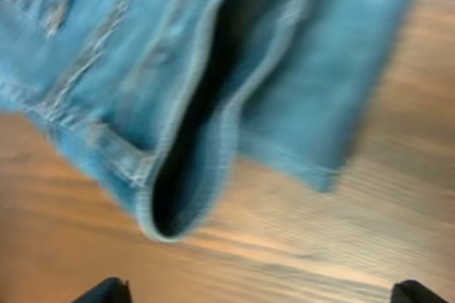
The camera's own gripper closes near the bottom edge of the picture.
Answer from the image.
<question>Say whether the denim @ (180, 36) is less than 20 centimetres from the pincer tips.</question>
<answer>Yes.</answer>
